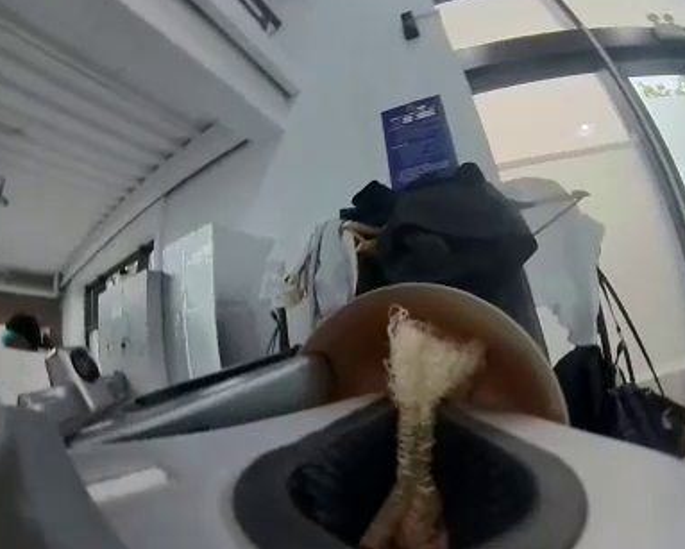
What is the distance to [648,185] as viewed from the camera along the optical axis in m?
0.77

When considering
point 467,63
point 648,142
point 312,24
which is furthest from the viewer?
point 312,24

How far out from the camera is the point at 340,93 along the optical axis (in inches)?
53.13

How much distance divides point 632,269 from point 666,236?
0.943ft

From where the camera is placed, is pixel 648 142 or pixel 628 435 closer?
pixel 628 435

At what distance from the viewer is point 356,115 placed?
4.148 feet

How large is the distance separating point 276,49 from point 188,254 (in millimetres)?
1264

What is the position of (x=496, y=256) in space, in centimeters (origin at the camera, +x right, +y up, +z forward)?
(32.1, 3.7, 50.0)

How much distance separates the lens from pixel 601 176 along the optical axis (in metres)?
0.92

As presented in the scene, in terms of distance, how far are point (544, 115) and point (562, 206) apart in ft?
3.80

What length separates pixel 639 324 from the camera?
2.508ft

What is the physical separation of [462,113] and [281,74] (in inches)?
43.10

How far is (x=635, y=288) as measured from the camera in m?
0.79

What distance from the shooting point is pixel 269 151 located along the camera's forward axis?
1556mm

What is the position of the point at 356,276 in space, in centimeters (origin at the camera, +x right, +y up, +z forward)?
(4.0, -0.5, 78.2)

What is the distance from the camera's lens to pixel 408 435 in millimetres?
92

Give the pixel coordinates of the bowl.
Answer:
(508, 344)

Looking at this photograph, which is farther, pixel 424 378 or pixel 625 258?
pixel 625 258
